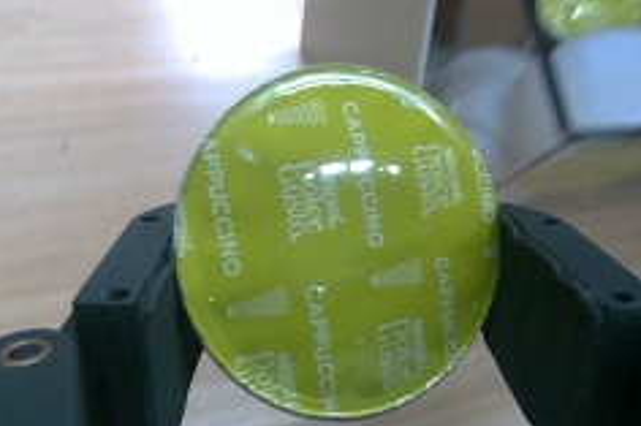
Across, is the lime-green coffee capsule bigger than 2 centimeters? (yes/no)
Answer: Yes.
